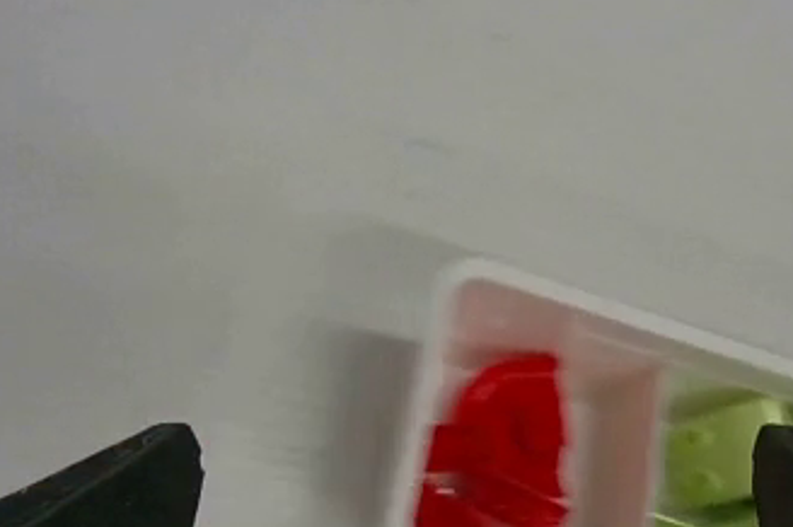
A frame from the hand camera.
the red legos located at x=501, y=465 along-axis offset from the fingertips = 8.4 centimeters.
